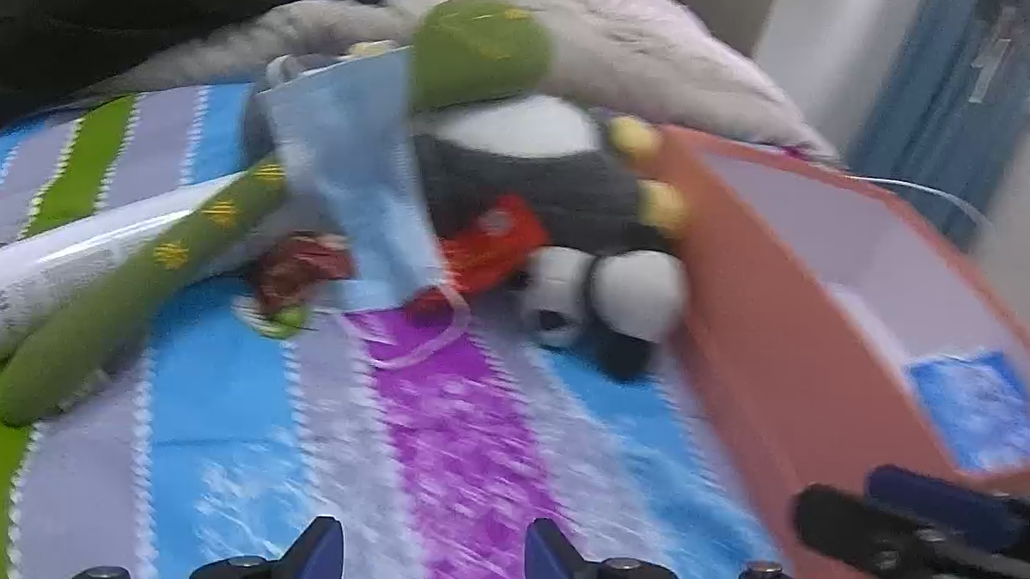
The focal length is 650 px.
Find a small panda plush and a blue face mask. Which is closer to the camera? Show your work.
Small panda plush: at (615, 307), depth ≈ 37.7 cm
Blue face mask: at (338, 120), depth ≈ 34.2 cm
Comparison: 34.2 < 37.7
Closer: blue face mask
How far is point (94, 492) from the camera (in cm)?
25.1
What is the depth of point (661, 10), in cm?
114.6
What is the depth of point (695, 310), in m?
0.40
